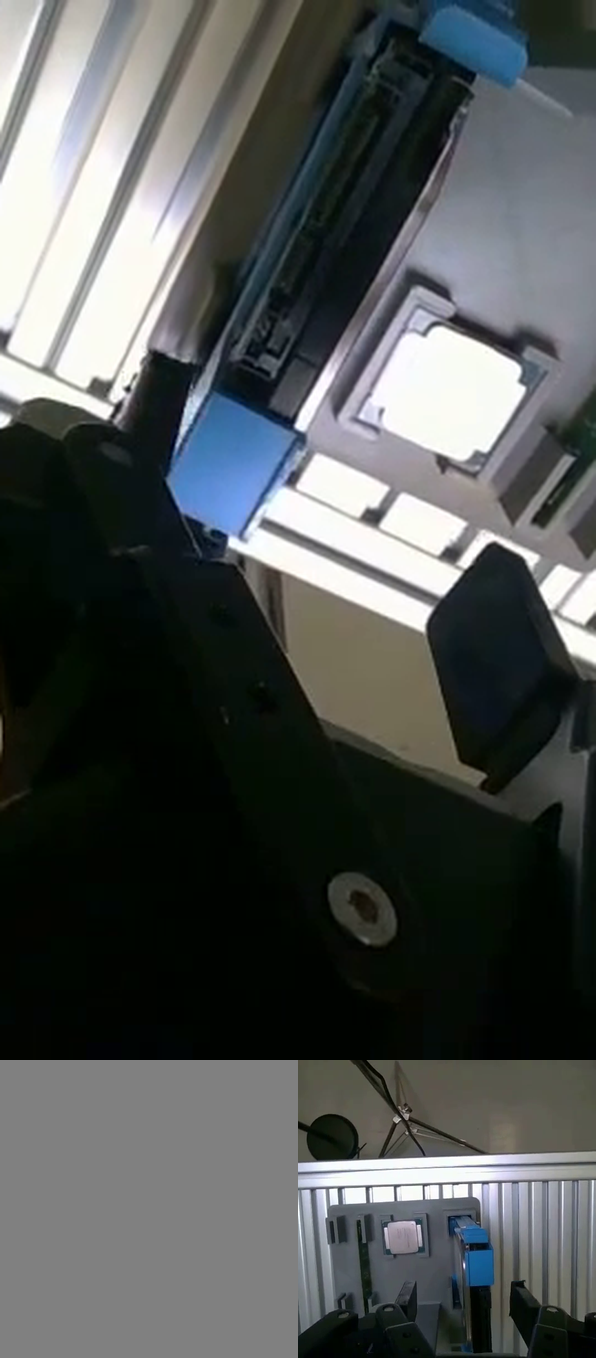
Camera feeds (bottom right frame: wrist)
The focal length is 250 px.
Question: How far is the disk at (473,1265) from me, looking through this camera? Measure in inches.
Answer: It's about 7.0 inches away.

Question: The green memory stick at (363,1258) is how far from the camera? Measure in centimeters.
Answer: Approximately 32.0 centimeters.

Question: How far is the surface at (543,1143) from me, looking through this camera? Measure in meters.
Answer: Estimated at 1.136 meters.

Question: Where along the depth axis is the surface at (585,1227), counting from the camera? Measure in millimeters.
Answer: 342 millimeters, roughly.

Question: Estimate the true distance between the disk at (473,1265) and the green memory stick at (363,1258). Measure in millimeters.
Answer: Best guess: 193 millimeters.

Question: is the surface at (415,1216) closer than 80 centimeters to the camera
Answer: Yes

